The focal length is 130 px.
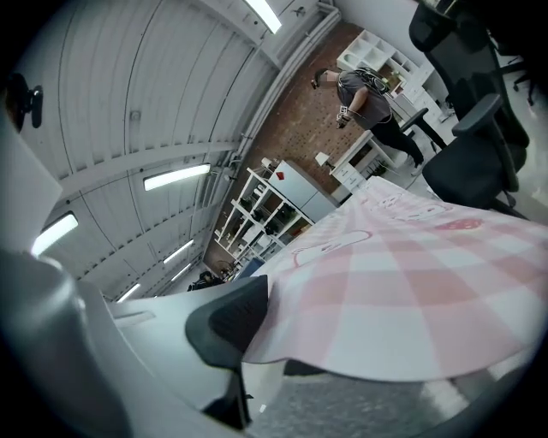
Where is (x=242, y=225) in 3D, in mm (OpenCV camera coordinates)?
(-813, 276, 3268)

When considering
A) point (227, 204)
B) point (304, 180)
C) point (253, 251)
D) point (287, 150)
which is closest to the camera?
point (304, 180)

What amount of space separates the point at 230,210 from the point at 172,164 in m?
2.42

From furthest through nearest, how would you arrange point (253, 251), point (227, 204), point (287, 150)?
1. point (227, 204)
2. point (253, 251)
3. point (287, 150)

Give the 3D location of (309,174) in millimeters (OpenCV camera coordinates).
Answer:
(759, -875, 2650)

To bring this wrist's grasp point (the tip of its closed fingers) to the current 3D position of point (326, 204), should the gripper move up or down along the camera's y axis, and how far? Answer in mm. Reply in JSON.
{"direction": "up", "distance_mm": 229}

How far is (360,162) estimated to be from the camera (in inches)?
80.71

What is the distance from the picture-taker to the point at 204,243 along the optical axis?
5.48m

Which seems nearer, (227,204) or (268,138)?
(268,138)

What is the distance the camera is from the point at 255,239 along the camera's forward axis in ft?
11.23

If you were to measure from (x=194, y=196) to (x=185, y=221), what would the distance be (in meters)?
0.96

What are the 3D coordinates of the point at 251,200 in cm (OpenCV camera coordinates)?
(-60.4, -37.4, 335.4)

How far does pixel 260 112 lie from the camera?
6.853ft

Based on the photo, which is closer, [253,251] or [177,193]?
[177,193]

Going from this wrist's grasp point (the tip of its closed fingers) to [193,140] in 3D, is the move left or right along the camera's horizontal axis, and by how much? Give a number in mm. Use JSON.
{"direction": "left", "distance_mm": 1385}

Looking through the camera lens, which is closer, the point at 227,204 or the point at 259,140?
the point at 259,140

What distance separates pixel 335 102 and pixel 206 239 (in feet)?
20.56

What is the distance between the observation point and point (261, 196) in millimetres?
2629

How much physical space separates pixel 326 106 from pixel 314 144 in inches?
30.46

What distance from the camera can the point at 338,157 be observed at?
2262 millimetres

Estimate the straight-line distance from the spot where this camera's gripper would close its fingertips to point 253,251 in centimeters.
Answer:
317.4

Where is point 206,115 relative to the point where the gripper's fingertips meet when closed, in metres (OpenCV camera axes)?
(-1.094, -1.671, 1.555)

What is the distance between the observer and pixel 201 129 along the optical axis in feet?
5.90

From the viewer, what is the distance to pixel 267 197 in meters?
3.03

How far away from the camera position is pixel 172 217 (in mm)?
2760

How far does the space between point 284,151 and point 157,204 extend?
9.427 feet

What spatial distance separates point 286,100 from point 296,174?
1637 millimetres
